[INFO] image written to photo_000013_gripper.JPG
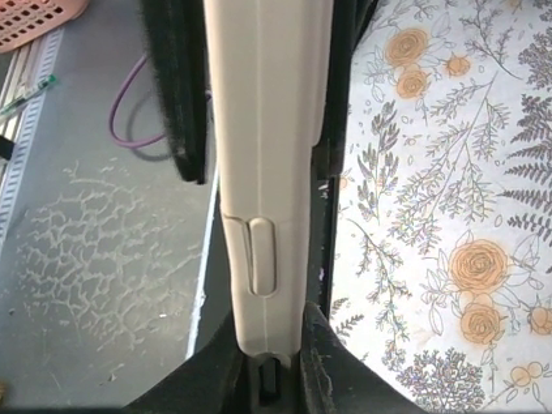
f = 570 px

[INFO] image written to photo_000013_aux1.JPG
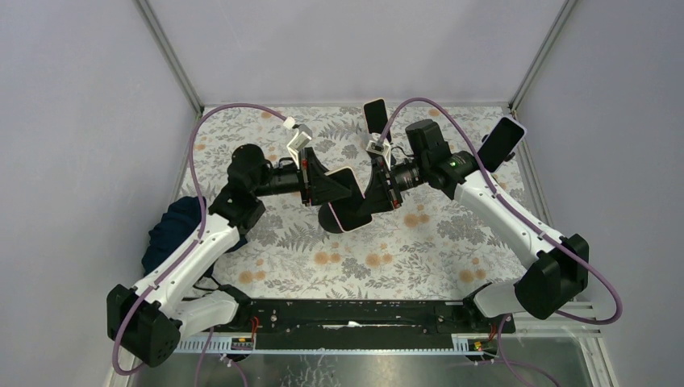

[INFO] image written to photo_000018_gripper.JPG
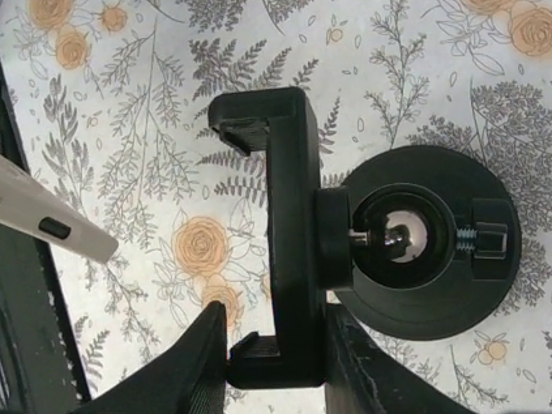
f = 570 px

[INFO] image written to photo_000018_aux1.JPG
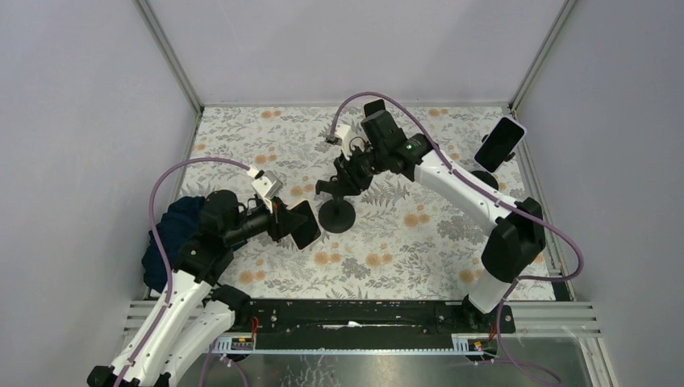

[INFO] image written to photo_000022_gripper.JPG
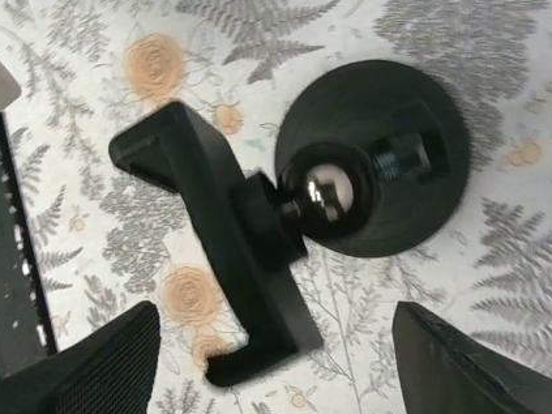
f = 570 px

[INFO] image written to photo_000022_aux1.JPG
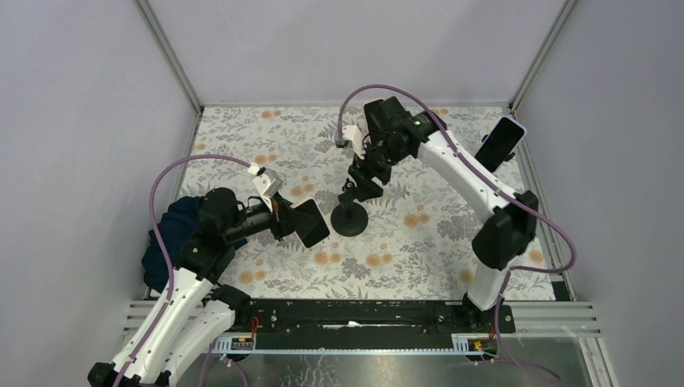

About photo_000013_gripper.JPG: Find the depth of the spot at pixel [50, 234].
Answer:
about 675 millimeters
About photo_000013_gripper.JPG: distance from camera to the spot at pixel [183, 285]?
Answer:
about 531 millimeters
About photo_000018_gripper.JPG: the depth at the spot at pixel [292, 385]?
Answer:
about 133 millimeters
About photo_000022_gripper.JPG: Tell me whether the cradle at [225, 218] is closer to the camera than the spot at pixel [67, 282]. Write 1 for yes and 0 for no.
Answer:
1
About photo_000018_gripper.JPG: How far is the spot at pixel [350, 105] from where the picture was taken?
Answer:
about 352 millimeters
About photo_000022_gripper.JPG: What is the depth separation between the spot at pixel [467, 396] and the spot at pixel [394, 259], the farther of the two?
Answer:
about 251 millimeters
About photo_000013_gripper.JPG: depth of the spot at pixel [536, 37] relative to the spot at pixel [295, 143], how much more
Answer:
about 367 millimeters
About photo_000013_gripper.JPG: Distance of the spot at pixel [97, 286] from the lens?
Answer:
about 595 millimeters
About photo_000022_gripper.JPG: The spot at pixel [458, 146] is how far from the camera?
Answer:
about 317 millimeters
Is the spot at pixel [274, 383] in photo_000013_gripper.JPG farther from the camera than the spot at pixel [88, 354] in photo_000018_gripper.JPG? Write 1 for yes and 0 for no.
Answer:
0
